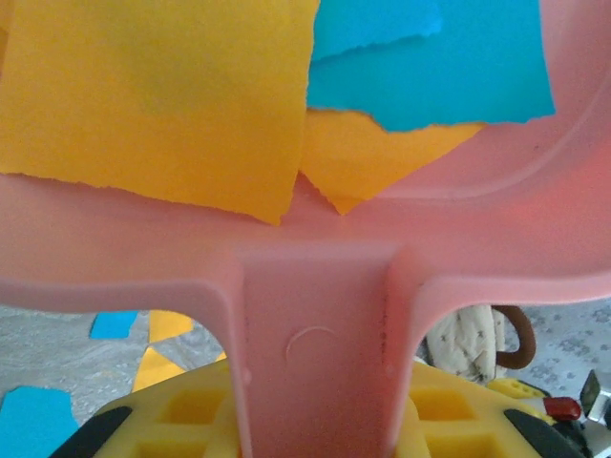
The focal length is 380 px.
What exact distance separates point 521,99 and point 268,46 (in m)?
0.048

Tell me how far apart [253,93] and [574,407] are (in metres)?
0.507

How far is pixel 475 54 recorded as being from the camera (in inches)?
2.71

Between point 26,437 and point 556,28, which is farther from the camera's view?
point 26,437

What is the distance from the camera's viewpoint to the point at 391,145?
7.3 cm

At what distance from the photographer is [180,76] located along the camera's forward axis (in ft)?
0.215

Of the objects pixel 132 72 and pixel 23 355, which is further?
pixel 23 355

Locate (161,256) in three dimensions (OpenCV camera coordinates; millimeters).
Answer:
(-22, 4, 55)

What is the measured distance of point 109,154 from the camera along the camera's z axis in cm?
6.8

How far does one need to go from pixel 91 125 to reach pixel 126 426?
2.06 inches

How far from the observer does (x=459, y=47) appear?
0.068m

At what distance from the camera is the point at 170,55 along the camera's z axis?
2.54 inches

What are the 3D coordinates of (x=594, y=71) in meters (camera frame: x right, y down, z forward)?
(0.053, -0.030, 0.069)

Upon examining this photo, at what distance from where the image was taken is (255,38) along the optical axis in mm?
64

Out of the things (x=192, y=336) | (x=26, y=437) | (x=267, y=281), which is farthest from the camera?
(x=192, y=336)

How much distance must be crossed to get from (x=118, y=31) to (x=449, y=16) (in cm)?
5.8

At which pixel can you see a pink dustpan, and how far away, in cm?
(315,344), 5.9 cm

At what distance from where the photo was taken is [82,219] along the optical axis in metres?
0.063
